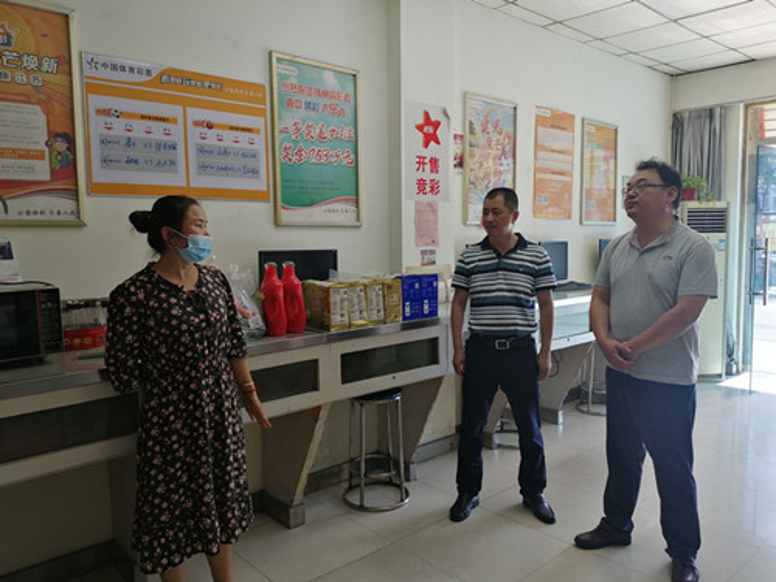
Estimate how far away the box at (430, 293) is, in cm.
331.7
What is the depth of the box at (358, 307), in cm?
301.8
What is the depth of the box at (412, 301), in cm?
323.0
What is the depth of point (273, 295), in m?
2.72
